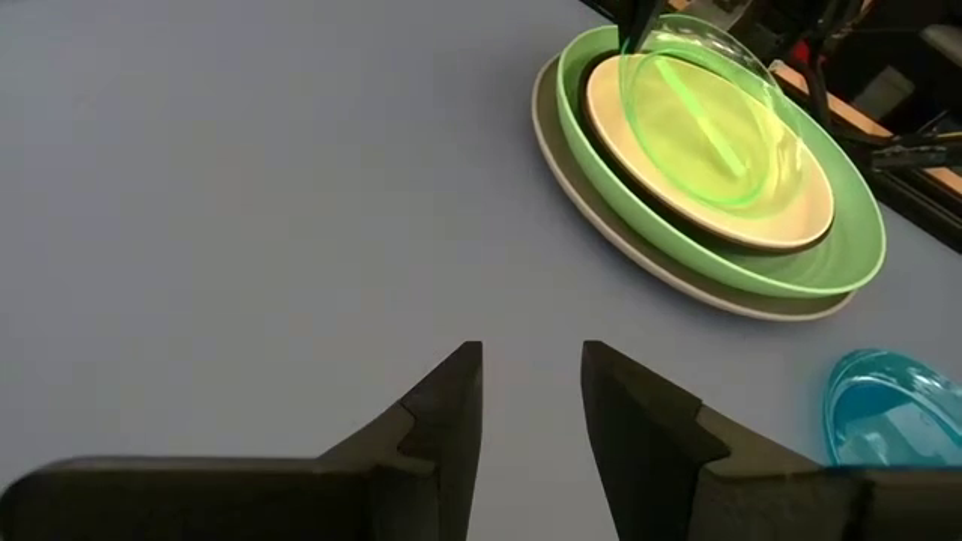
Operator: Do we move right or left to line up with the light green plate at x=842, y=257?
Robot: right
